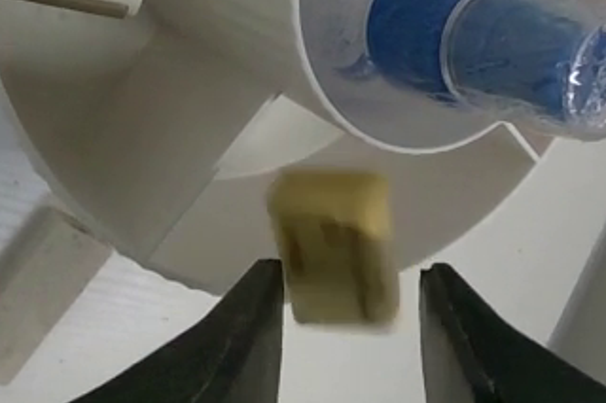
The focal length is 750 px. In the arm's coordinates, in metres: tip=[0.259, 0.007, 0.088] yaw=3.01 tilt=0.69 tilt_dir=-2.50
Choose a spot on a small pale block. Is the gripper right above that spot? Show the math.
Small pale block: pixel (332, 216)
Where the gripper would land: (350, 268)
Error right in the picture ≈ -0.006 m
Error up in the picture ≈ 0.015 m
Picture right, in the arm's axes = (cos(yaw), sin(yaw)) = (cos(3.01), sin(3.01)) = (-0.991, 0.131)
Picture up, in the arm's axes = (-sin(yaw), cos(yaw)) = (-0.131, -0.991)
Move = error right × picture right + error up × picture up = -0.006 × (-0.991, 0.131) + 0.015 × (-0.131, -0.991) = (0.004, -0.016) m
Target = tip + move = (0.259, 0.007) + (0.004, -0.016) = (0.263, -0.009) m
Distance to move = √(0.004² + (-0.016)²) = 0.016 m
Lined up (within 0.02 m)? 0.016 < 0.02, so yes
